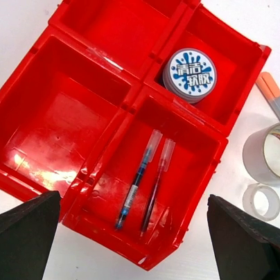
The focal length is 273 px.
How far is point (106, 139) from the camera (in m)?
0.289
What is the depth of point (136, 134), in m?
0.370
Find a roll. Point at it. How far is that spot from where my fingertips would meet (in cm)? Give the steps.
Where the fingertips would meet: pixel (131, 199), depth ≈ 14.9 cm
Roll: pixel (190, 74), depth ≈ 32.3 cm
Forward = object depth − fingertip depth = 32.3 − 14.9 = 17.4 cm
Right of the fingertips ≈ 6.2 cm
Down from the fingertips ≈ -12.9 cm
Total distance = √(forward² + right² + down²) = √(17.4² + 6.2² + (-12.9)²) = 22.5 cm
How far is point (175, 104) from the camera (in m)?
0.308
